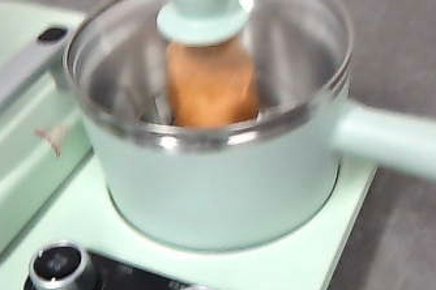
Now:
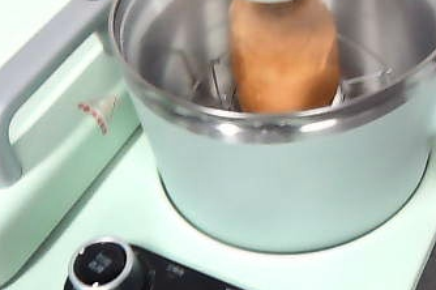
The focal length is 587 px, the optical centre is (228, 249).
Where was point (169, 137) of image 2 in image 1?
[117, 153]
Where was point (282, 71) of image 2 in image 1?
[211, 99]
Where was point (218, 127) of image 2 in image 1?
[160, 142]
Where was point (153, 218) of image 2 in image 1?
[103, 227]
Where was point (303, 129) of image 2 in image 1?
[230, 142]
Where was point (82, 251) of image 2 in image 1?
[41, 254]
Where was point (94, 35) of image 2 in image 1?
[48, 74]
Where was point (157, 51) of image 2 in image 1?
[106, 85]
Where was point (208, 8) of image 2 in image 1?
[149, 52]
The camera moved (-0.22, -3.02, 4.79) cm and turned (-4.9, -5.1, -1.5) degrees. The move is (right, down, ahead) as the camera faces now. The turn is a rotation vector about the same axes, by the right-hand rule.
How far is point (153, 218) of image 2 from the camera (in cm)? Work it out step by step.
In image 1: (103, 227)
Lens distortion: small
Without the rotation = (103, 227) rotated by (4.9, 5.1, 1.5) degrees = (157, 175)
Shift in y = 175 − 218 = -43 px
Pixels from centre = 175 − 249 = -74 px
Depth = (focal length × move down − pixels from centre × move ahead) / shift = (587 × (-3.02) − (-74) × 4.79) / (-43) = (-1772.74 − (-354.46)) / (-43) = -1418.28 / (-43) = 33.0 cm
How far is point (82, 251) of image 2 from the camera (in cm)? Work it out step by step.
In image 1: (41, 254)
Lens distortion: small
Without the rotation = (41, 254) rotated by (4.9, 5.1, 1.5) degrees = (97, 200)
Shift in y = 200 − 251 = -51 px
Pixels from centre = 200 − 249 = -49 px
Depth = (focal length × move down − pixels from centre × move ahead) / shift = (587 × (-3.02) − (-49) × 4.79) / (-51) = (-1772.74 − (-234.71)) / (-51) = -1538.03 / (-51) = 30.2 cm
